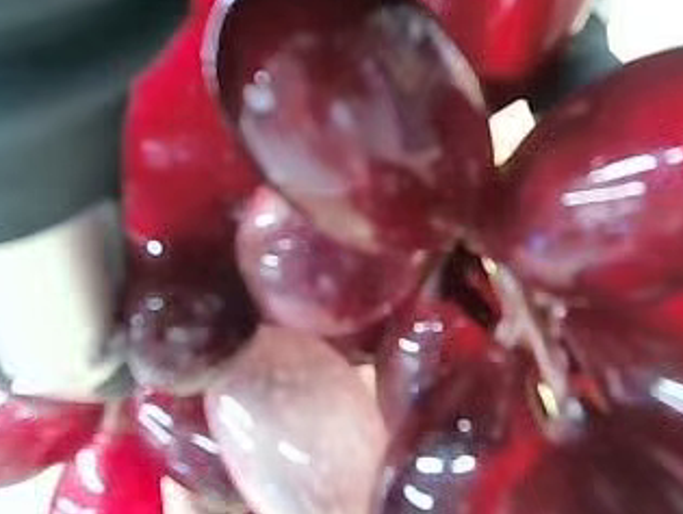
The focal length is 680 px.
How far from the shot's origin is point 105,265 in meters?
0.09

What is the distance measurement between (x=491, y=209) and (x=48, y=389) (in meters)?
0.07

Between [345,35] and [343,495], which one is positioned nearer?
[345,35]

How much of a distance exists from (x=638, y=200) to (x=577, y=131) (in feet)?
0.04

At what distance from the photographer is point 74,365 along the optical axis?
0.10 meters

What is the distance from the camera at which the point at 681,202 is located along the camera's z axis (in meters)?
0.08

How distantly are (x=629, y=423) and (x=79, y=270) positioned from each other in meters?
0.07

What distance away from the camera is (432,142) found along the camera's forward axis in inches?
3.15

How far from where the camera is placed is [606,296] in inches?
3.44

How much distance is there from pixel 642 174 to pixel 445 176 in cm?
2.2

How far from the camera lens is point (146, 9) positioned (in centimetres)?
6.0

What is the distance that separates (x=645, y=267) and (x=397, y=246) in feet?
0.10

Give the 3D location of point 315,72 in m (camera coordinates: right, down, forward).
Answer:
(-0.003, -0.021, 0.076)

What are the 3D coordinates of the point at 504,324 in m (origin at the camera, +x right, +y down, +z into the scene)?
(0.026, 0.010, 0.108)

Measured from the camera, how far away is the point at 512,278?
0.319 feet

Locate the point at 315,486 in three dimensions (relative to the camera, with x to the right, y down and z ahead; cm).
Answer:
(-0.4, 3.7, 11.6)

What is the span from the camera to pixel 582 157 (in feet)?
0.27

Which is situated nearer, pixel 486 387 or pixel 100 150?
pixel 100 150

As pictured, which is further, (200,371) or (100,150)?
(200,371)

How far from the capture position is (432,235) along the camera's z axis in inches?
3.44

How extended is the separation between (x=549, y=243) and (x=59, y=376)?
2.74 inches
